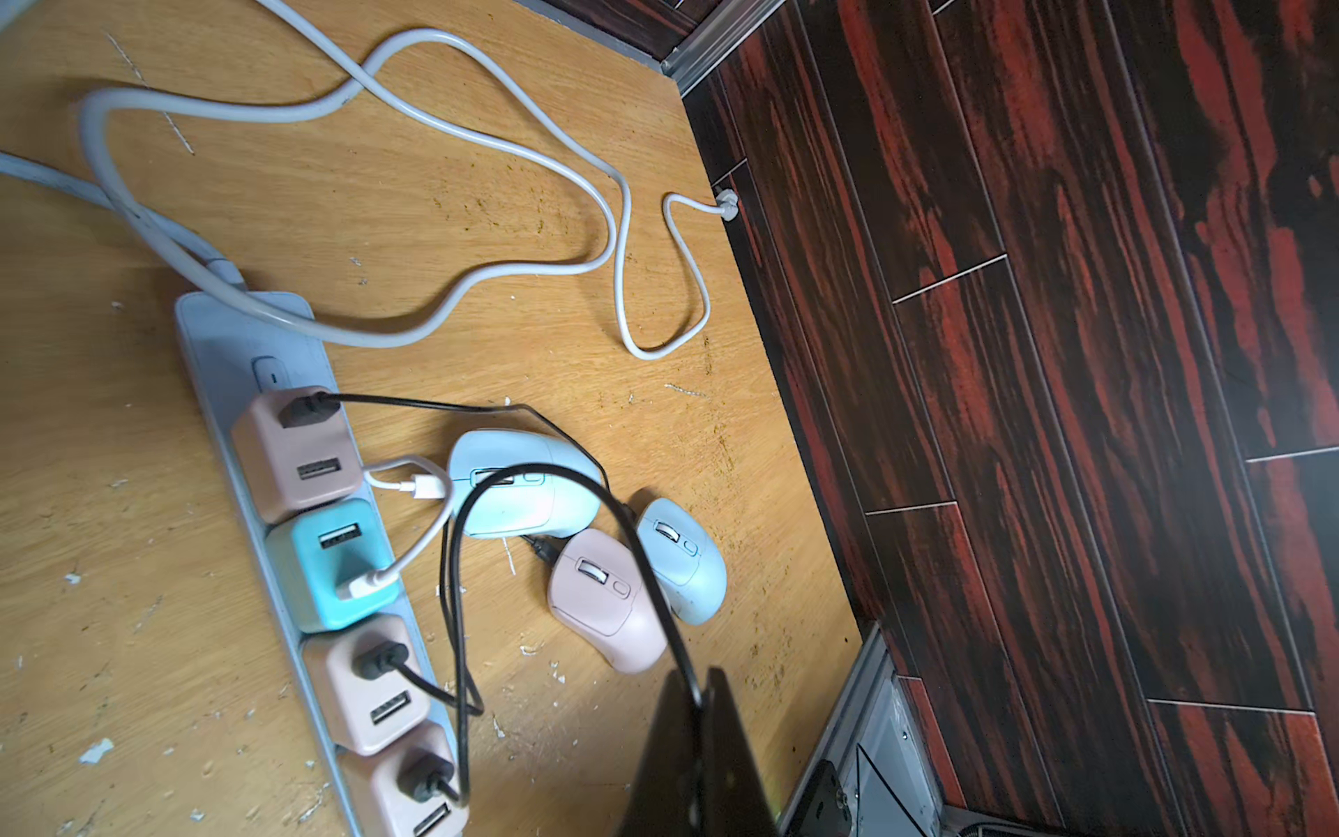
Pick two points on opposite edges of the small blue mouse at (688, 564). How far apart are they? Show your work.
Actual size ≈ 9.7 cm
Opposite edges: (659, 498), (711, 616)
Apparent size = √((711 − 659)² + (616 − 498)²) = 129 px
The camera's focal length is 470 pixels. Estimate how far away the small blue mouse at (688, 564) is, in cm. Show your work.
Depth = focal length × actual size / apparent size = 470 × 9.7 / 129 = 35.3 cm
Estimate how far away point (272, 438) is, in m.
0.160
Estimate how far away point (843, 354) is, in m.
0.569
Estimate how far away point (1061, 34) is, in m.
0.400
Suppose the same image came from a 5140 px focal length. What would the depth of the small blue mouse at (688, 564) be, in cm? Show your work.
Depth = focal length × actual size / apparent size = 5140 × 9.7 / 129 = 386.5 cm
